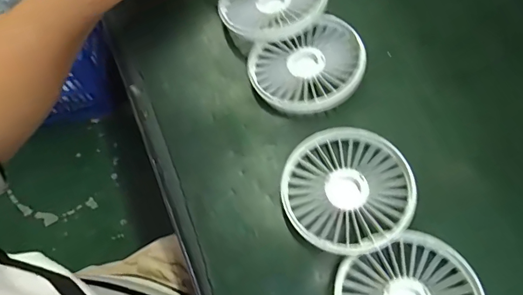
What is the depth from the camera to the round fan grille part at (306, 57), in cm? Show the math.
Edges: (256, 91), (363, 43)
True span across the line of sight ~ 9.1 cm
Apparent span = sqrt((363 - 256)**2 + (91 - 43)**2) = 117 px
Focal length ~ 430 px
Distance from the camera = focal length * true span / apparent span = 430 * 9.1 / 117 = 33.4 cm
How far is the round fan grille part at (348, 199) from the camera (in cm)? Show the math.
Edges: (280, 191), (417, 191)
True span across the line of sight ~ 9.6 cm
Apparent span = 417 - 280 = 137 px
Distance from the camera = focal length * true span / apparent span = 430 * 9.6 / 137 = 30.1 cm
